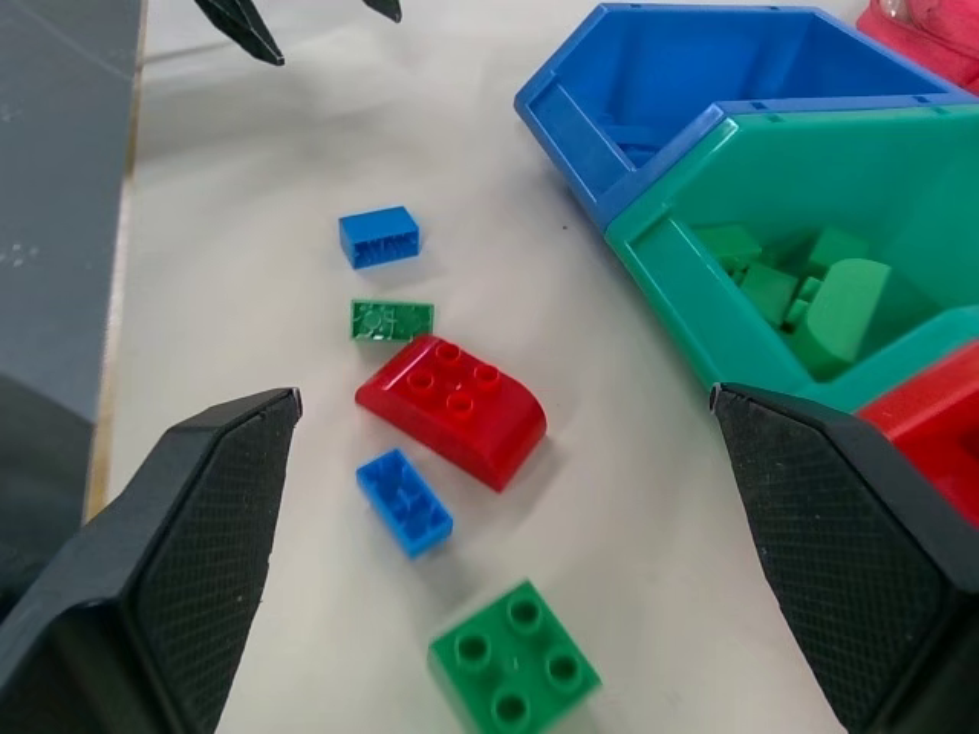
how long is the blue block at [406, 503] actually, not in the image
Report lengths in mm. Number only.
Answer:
32
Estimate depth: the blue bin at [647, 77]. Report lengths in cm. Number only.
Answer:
32.1
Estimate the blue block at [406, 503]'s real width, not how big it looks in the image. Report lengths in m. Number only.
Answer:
0.017
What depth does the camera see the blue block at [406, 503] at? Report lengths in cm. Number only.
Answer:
18.2
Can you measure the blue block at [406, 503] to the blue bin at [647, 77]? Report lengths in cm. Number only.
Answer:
26.4
